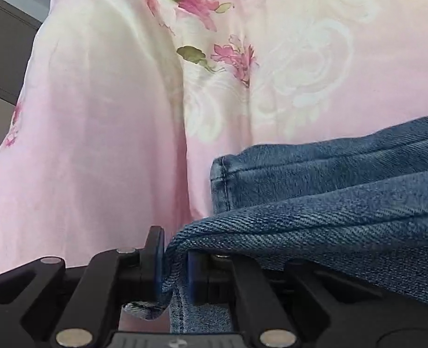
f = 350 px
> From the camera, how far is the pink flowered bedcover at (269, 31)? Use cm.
30.5 cm
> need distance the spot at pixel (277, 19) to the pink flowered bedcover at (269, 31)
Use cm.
1.4 cm
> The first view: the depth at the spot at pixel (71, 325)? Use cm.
6.3 cm
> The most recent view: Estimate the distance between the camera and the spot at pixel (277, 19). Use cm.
30.3 cm
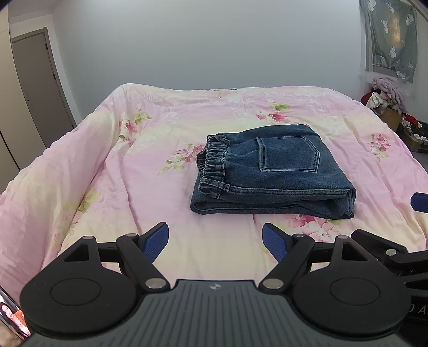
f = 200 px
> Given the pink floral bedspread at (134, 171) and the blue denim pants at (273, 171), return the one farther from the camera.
the pink floral bedspread
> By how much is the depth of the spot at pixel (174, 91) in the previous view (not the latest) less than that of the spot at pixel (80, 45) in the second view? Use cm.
154.0 cm
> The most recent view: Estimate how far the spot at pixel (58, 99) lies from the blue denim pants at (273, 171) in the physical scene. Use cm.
337.1 cm
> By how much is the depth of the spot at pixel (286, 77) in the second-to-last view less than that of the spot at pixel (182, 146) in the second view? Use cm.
32.1 cm
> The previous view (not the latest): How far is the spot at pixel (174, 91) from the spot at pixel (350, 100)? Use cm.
17.5 cm
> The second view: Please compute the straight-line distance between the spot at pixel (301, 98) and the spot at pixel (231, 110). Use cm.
32.2 cm
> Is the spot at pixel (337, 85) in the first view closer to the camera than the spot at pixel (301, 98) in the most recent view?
yes
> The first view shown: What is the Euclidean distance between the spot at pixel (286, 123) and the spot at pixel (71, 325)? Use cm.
23.3 cm
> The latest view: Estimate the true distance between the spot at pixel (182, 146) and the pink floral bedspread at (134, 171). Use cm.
16.5 cm
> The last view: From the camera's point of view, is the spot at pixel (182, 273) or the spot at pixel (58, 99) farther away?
the spot at pixel (58, 99)
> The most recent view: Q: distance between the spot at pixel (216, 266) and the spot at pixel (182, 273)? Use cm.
5.7 cm
